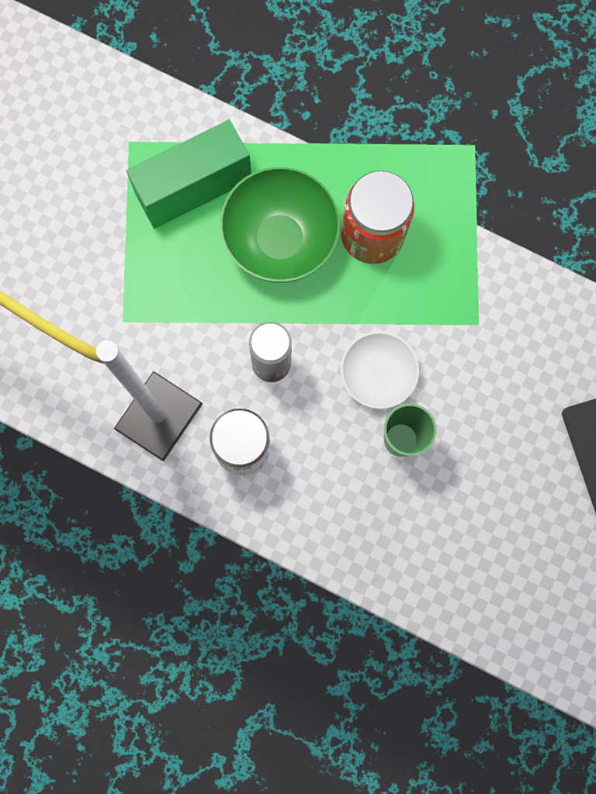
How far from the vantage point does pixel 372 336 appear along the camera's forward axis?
1.396m

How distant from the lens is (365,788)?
202.6 centimetres

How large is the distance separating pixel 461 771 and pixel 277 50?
1.551 metres

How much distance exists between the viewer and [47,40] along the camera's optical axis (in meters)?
1.481

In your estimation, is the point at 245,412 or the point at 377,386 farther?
the point at 377,386

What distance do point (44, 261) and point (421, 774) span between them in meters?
1.248

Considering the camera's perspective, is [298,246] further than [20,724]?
No

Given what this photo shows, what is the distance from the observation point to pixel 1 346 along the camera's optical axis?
55.38 inches

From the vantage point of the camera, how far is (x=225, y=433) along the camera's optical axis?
128.1cm

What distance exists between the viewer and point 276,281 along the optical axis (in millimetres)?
1368

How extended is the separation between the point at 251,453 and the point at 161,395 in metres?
0.179

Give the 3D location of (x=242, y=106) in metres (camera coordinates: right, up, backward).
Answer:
(-0.120, 0.628, -2.256)

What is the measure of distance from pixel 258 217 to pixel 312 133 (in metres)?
0.877

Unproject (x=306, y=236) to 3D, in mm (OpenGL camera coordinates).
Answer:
(11, 220, -1433)

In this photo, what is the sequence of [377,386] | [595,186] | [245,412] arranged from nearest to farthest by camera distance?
[245,412]
[377,386]
[595,186]

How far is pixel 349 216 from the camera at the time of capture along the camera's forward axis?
1324 mm

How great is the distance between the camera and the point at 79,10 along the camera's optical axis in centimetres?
228.8

